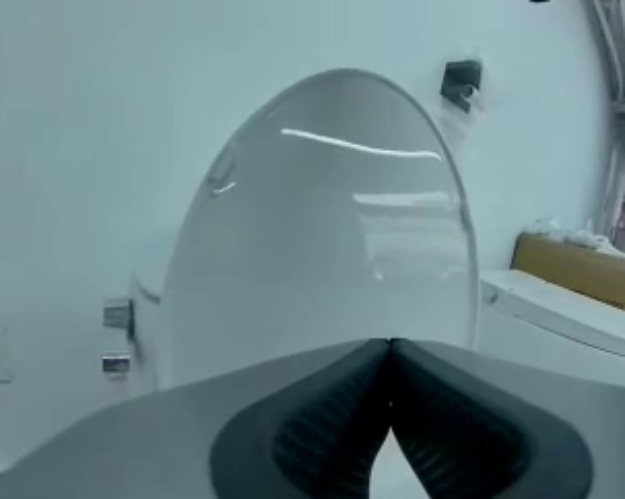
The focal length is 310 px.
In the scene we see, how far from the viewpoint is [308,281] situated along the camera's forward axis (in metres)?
0.290

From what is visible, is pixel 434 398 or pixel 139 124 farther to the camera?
pixel 139 124

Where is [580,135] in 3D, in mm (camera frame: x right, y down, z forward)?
(2071, -844, 1741)

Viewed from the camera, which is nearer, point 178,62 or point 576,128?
point 178,62

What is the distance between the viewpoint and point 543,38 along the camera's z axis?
1070 mm

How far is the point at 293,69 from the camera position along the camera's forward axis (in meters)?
0.560

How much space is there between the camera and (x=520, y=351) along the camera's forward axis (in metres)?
0.841

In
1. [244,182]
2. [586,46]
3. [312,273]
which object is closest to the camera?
[244,182]

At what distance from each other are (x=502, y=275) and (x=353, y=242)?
1032 mm

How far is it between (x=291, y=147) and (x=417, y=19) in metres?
0.727

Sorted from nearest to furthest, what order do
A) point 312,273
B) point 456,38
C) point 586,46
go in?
point 312,273, point 456,38, point 586,46

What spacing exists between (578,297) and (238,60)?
4.404 feet

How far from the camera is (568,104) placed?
4.734 ft

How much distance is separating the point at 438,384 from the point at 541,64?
179.7 cm

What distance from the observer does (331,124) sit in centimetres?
28.1

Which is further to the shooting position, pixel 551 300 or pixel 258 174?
pixel 551 300

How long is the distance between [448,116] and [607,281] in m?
1.073

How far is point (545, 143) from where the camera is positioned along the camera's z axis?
4.391ft

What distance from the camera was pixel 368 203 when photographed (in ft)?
1.040

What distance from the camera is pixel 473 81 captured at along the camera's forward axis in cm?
71.5

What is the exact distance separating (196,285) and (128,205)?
35.2cm

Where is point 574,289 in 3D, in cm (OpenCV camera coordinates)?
(117.6, 23.9, 112.8)

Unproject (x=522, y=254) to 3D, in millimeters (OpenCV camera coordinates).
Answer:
(1043, 61, 1346)
